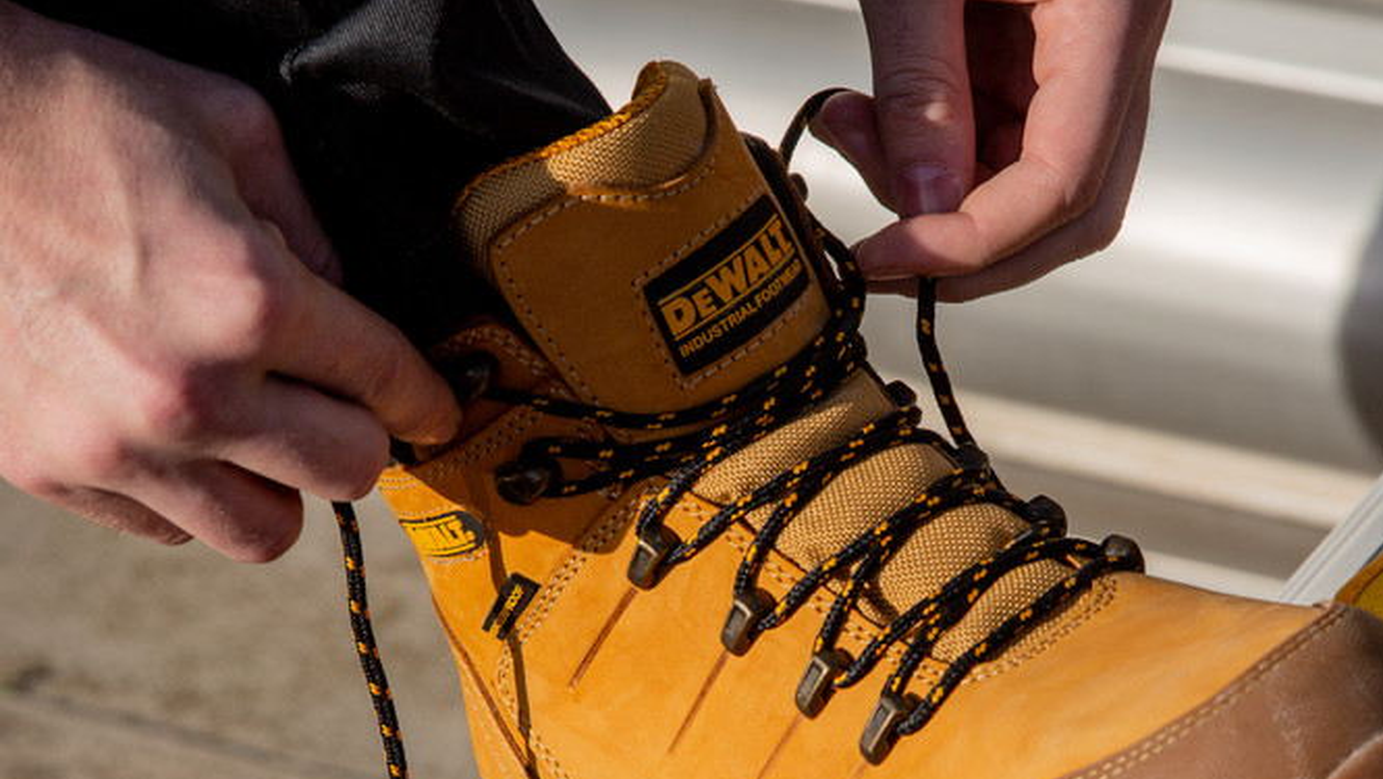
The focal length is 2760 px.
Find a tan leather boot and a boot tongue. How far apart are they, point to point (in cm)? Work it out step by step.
Tan leather boot: at (864, 655), depth ~ 76.9 cm
Boot tongue: at (709, 320), depth ~ 78.0 cm
Gap across the image ~ 10.4 cm
Depth gap = 78.0 - 76.9 = 1.1 cm
Total distance = sqrt(gap across the image**2 + depth gap**2) = sqrt(10.4**2 + 1.1**2) = 10.5 cm
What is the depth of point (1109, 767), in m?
0.72
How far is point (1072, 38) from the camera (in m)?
0.83
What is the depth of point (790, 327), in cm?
80.2
